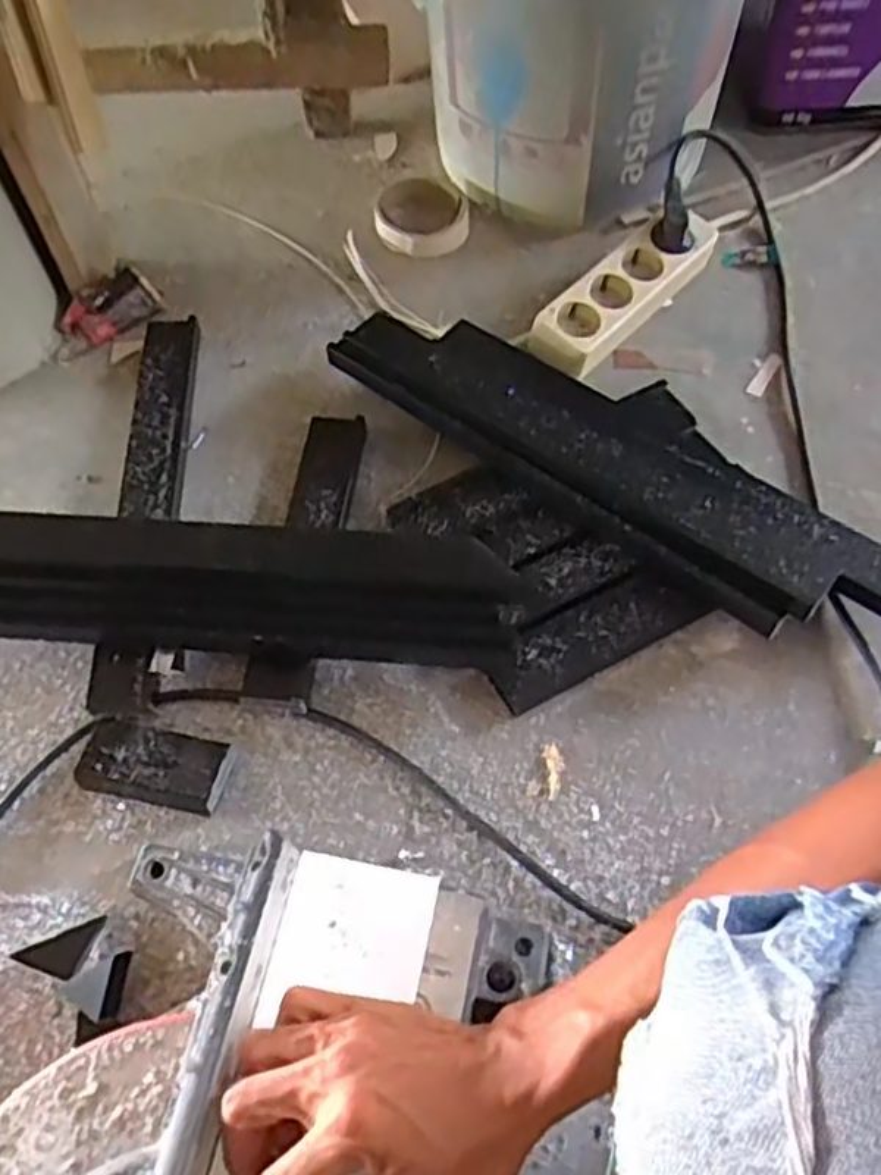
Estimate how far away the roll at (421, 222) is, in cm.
89.1
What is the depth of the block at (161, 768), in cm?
62.0
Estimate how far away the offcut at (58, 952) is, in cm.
55.4
